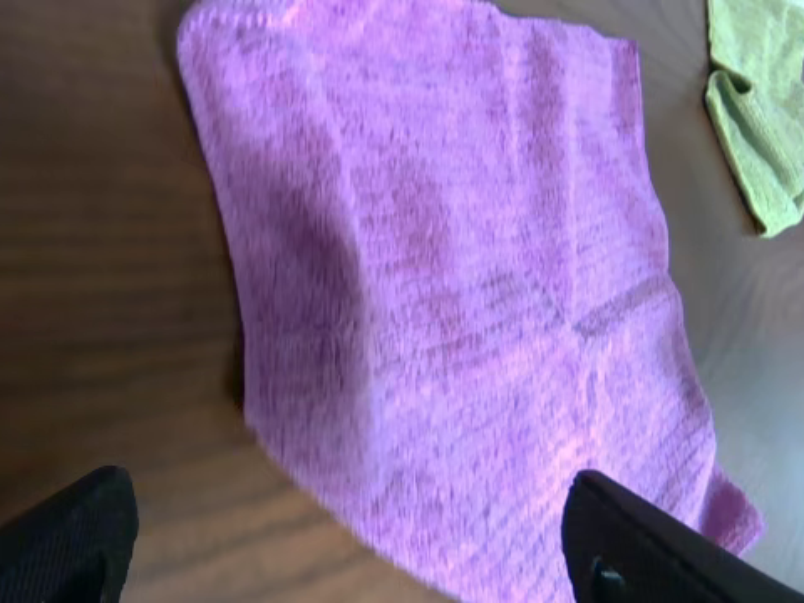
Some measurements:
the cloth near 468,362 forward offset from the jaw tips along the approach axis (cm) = 8.8
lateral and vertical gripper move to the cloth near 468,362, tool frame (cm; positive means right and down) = 4.3, 2.8
